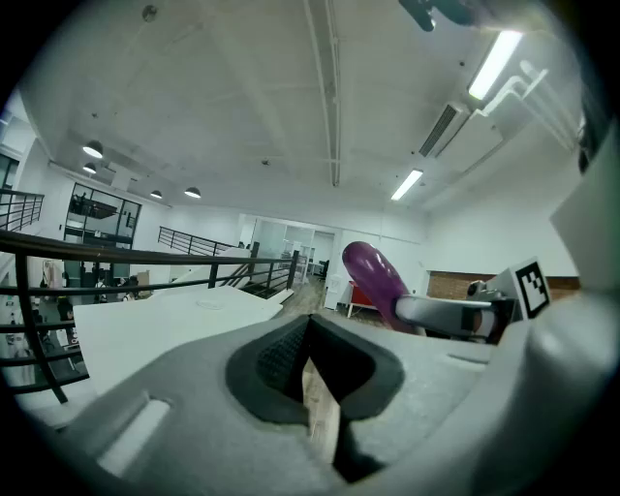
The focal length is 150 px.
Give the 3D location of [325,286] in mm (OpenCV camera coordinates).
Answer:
(673, 1828, 6677)

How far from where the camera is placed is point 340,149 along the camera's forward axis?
9.674ft

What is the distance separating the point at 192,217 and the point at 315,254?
632.8cm

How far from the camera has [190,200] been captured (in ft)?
18.038

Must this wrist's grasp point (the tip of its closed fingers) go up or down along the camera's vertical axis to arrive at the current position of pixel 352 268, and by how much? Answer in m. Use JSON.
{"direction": "up", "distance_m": 0.028}

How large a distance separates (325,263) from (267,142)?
571.6 centimetres

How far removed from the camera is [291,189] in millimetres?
4953

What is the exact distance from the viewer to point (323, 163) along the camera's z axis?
12.814 ft

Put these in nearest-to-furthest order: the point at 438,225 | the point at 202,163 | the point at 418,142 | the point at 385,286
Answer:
the point at 385,286, the point at 418,142, the point at 438,225, the point at 202,163

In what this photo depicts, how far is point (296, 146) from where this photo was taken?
3418 mm

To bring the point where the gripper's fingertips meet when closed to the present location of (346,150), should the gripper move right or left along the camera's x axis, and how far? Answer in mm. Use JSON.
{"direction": "right", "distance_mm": 812}

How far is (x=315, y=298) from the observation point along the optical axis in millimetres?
4749

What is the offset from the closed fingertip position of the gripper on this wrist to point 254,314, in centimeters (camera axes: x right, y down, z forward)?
(-43.3, 45.6, 90.1)

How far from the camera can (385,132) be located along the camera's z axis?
7.301 feet

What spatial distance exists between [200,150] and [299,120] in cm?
359.1

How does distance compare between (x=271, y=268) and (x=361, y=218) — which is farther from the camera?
(x=361, y=218)

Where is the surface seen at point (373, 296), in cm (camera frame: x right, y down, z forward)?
(7.3, 5.8, 15.8)

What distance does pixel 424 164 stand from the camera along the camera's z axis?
2.596 meters

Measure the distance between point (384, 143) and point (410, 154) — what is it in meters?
0.644

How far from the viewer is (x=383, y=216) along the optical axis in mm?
4486

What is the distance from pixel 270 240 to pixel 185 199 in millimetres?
4689

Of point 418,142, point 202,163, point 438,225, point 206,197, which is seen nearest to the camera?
point 418,142

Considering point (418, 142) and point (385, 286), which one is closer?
point (385, 286)

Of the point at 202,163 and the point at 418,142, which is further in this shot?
the point at 202,163

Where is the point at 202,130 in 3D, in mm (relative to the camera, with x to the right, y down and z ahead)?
(-2876, -3135, 2750)

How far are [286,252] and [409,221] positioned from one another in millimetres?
5344

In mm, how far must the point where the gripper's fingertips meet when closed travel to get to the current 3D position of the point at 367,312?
4753
